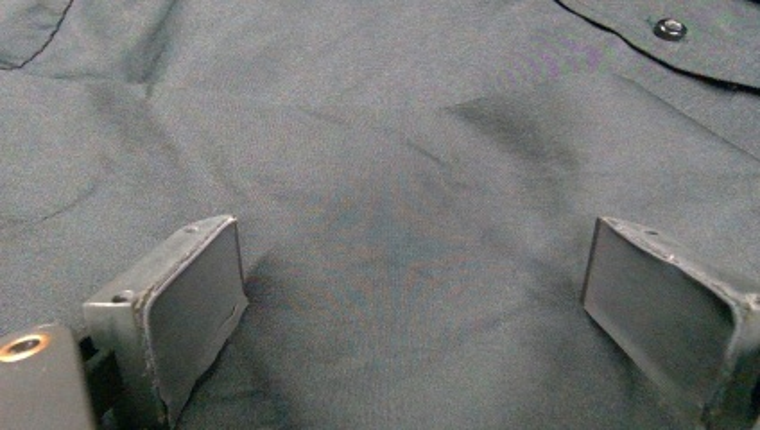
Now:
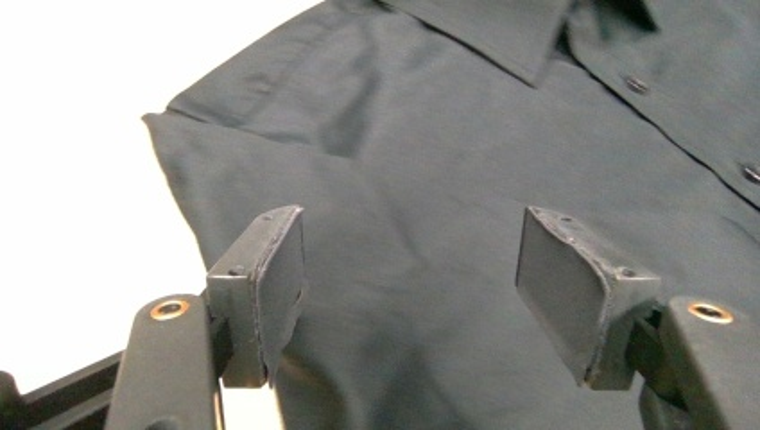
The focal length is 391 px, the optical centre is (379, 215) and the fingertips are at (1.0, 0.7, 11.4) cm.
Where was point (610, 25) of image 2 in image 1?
out of view
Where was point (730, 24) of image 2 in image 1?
out of view
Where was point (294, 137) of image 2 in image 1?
[92, 73]
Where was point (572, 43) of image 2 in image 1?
out of view
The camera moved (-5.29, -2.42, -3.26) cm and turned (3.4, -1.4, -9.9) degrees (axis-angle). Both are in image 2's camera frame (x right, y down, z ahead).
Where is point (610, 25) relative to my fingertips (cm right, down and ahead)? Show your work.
Match in image 1: out of view, so can't triangulate
Depth by eye ~ 22.6 cm
Right of the camera ~ 13.5 cm
Down from the camera ~ -11.1 cm
From the fingertips = (right, down, depth) - fingertips = (13.5, -11.1, 22.6) - (1.0, 0.7, 11.4) = (12.5, -11.8, 11.2) cm
Is that point where the fingertips would close? no
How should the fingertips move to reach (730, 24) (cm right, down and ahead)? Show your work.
Match in image 1: out of view, so can't triangulate
Depth by eye ~ 23.4 cm
Right of the camera ~ 21.2 cm
Down from the camera ~ -11.5 cm
From the fingertips = (right, down, depth) - fingertips = (21.2, -11.5, 23.4) - (1.0, 0.7, 11.4) = (20.2, -12.2, 12.0) cm
Is that point where the fingertips would close? no
